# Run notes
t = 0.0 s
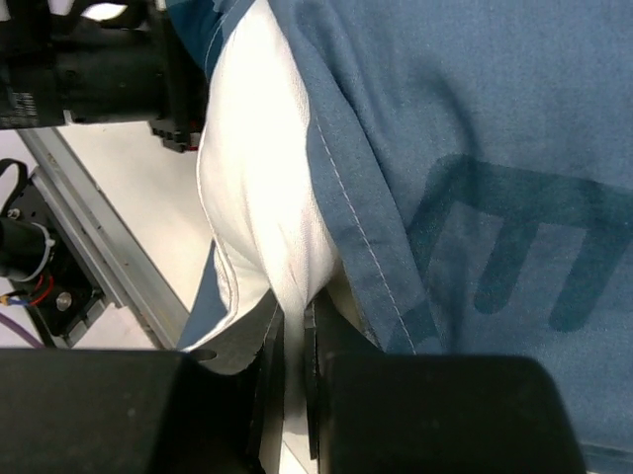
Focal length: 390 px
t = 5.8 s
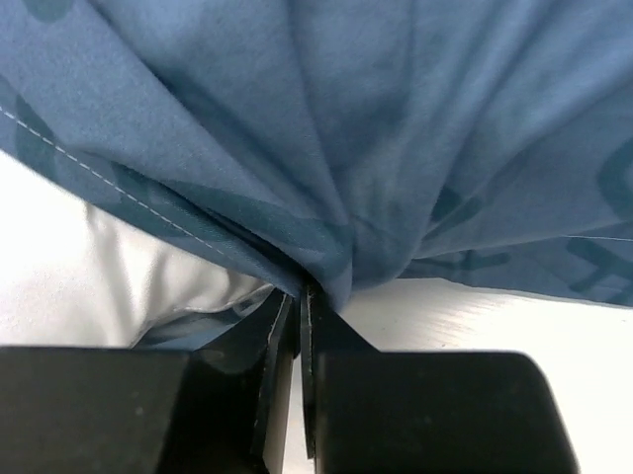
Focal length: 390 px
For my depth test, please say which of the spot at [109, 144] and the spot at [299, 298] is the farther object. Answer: spot at [299, 298]
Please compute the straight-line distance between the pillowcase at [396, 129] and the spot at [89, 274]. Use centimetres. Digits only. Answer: 11.6
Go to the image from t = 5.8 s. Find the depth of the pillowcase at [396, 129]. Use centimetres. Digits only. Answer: 11.5
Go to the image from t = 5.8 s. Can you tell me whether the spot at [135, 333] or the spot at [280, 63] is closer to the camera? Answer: spot at [280, 63]
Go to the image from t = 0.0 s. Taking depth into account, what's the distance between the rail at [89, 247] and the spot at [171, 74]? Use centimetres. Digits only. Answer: 26.8
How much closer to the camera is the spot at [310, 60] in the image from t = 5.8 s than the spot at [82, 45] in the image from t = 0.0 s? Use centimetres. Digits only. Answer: 11.7
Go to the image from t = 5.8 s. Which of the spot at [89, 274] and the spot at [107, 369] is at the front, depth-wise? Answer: spot at [107, 369]
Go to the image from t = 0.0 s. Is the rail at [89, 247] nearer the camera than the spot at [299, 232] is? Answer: nope
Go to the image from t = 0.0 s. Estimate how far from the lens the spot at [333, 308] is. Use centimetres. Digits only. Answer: 10.9
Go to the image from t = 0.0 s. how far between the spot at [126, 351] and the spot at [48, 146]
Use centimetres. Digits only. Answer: 57.9
